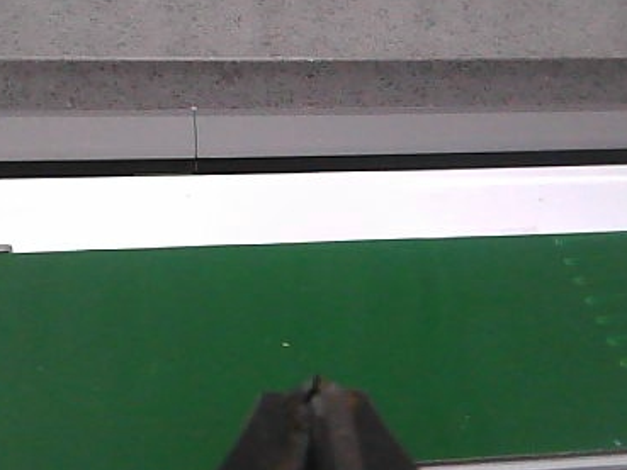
**Question:** What depth would a depth sensor at the camera report for the point at column 344, row 12?
**Answer:** 62.6 cm

**Question:** Which is further into the scene, the point at column 189, row 262 or the point at column 70, row 201?
**Answer:** The point at column 70, row 201

**Question:** Nearer to camera: the point at column 605, row 350, or the point at column 141, row 51?
**Answer:** The point at column 605, row 350

**Question:** What's the distance to the point at column 556, row 274 from the camera position?
**Answer:** 44.6 cm

